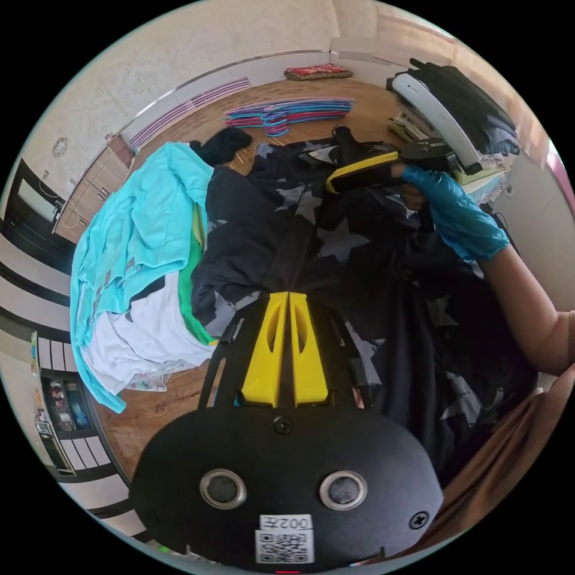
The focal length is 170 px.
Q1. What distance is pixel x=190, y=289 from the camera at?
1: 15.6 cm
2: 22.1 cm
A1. 2

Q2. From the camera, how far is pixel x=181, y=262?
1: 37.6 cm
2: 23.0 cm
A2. 2

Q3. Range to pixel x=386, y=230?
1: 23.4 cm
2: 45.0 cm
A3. 1

